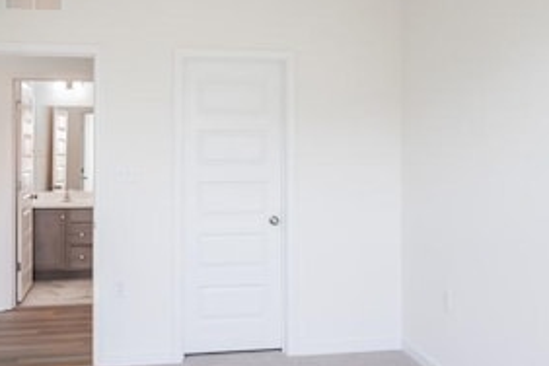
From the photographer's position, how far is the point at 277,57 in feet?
12.6

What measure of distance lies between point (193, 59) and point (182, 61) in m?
0.09

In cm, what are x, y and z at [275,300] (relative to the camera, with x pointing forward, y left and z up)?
(405, 1, -82)

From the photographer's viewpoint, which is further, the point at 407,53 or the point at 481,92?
the point at 407,53

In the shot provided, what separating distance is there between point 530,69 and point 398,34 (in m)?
1.44

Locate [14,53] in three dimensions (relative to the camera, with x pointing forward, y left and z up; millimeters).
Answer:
(3525, 1696, 846)

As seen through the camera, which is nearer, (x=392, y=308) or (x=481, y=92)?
(x=481, y=92)

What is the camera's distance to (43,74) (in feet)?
15.5

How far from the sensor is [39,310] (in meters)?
4.83

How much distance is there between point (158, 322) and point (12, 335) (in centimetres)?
127

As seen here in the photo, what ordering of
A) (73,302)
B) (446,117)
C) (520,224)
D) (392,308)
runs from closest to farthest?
1. (520,224)
2. (446,117)
3. (392,308)
4. (73,302)

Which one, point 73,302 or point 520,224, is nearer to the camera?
point 520,224

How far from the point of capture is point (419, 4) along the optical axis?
3.74 m

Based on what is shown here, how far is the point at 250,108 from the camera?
3.90 meters

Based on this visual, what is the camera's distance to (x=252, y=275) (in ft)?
13.1

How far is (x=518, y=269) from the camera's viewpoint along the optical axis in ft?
9.39

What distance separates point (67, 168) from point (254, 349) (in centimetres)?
373

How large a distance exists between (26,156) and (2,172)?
0.76 meters

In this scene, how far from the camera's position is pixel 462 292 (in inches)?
133

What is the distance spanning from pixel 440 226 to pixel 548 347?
3.39 feet

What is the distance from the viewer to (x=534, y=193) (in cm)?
272

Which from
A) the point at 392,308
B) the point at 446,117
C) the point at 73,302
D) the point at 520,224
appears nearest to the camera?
the point at 520,224

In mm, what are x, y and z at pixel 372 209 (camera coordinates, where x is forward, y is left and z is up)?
(4061, -680, -173)
